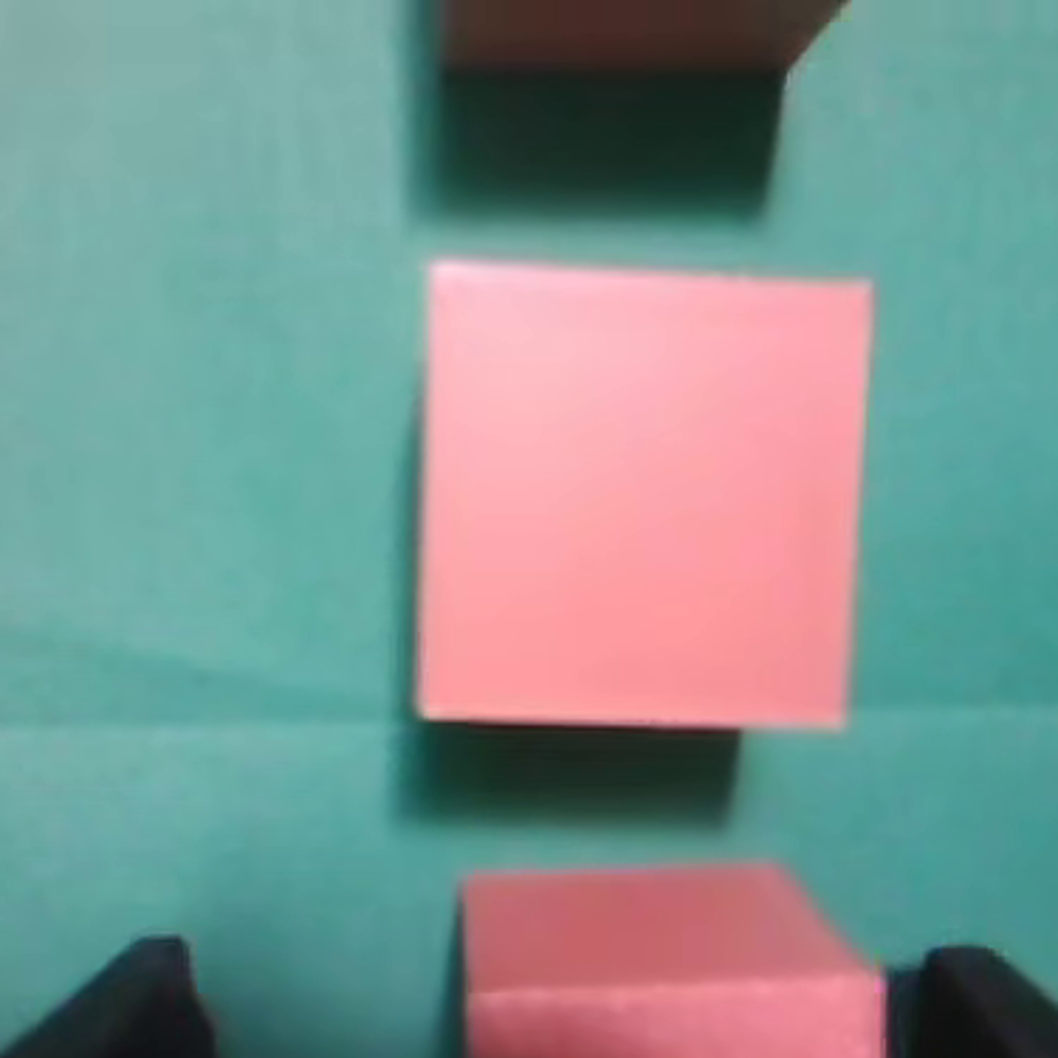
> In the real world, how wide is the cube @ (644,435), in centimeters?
Probably around 2.9cm.
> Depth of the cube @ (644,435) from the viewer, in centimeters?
Somewhere near 9.2cm.
